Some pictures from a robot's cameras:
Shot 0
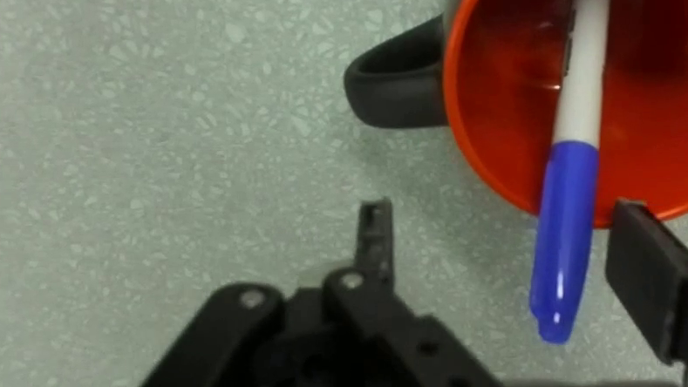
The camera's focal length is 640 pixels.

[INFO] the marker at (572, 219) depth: 15.6 centimeters
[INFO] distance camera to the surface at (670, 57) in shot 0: 19.3 centimeters
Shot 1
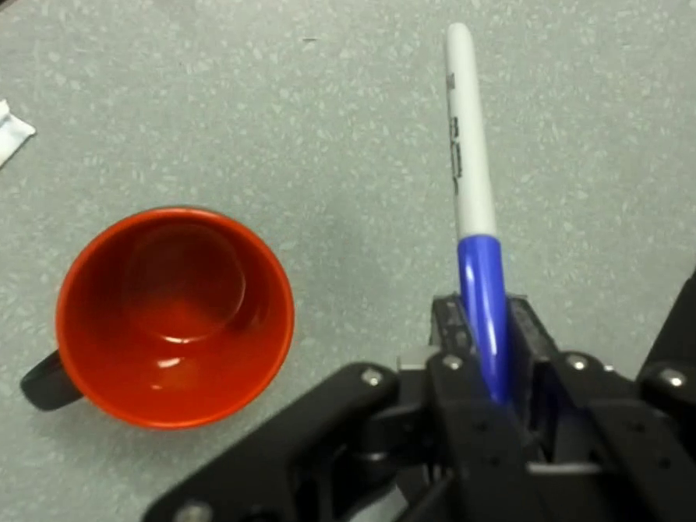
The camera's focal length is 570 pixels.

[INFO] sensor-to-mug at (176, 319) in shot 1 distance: 29.5 centimeters
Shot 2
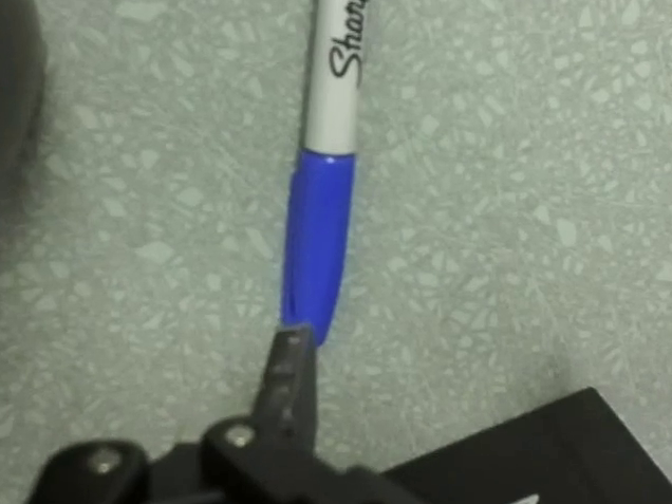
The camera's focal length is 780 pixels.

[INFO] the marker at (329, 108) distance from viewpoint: 18.1 centimeters
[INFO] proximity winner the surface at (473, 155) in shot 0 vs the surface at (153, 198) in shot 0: the surface at (473, 155) in shot 0
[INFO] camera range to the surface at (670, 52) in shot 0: 19.3 centimeters
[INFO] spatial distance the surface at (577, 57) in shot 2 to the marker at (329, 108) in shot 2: 6.2 centimeters
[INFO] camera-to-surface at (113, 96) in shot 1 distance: 28.7 centimeters
